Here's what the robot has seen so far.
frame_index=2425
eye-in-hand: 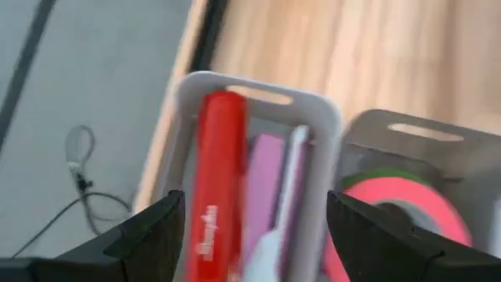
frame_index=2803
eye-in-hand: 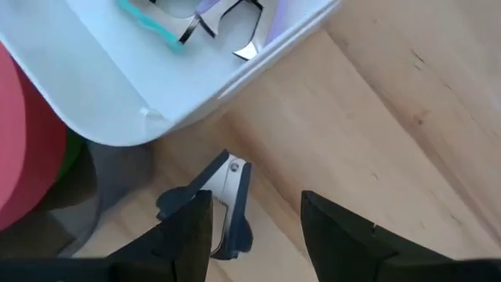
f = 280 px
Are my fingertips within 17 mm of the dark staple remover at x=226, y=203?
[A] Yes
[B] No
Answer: B
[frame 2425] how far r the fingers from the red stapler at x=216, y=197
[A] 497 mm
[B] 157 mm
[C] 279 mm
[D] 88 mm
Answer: D
